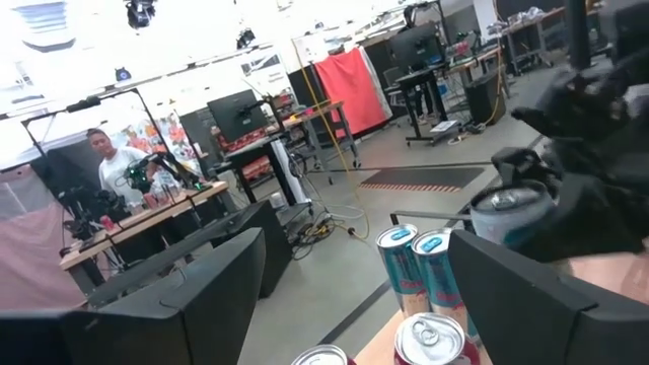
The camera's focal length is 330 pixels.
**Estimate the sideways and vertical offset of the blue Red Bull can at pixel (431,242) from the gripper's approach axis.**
right: 10.1 centimeters / down: 12.3 centimeters

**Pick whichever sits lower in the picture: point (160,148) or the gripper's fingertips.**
the gripper's fingertips

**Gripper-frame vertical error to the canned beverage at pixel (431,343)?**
down: 13.9 centimeters

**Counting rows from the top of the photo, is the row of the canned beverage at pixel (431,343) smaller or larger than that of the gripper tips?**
larger

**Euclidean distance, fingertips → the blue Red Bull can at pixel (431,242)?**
26.8 centimeters

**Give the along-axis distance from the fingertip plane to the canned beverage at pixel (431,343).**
9.3 centimeters

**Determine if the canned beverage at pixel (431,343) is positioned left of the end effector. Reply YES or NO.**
NO

